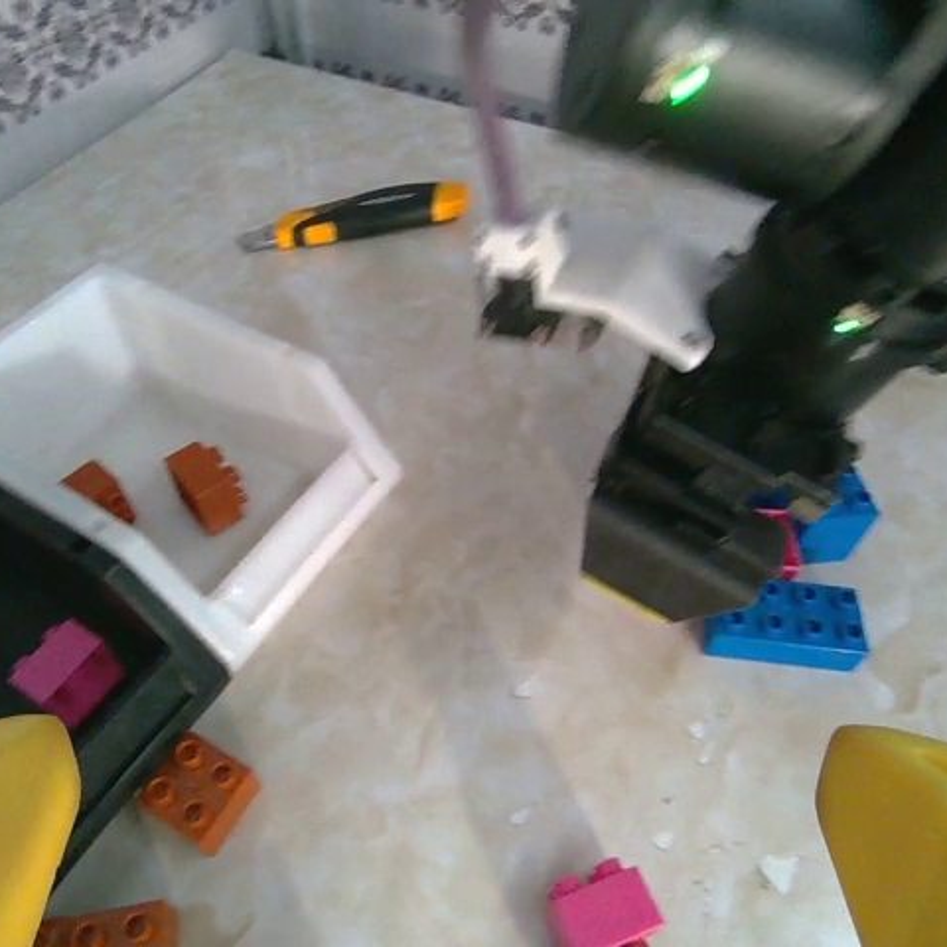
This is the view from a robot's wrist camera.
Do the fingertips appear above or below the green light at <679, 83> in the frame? below
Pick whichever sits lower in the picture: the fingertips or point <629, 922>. point <629, 922>
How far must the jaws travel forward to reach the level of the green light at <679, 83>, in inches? approximately 3.9 in
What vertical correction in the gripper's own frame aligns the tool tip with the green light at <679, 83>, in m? 0.075 m up
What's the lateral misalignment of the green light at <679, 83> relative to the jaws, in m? 0.045 m right
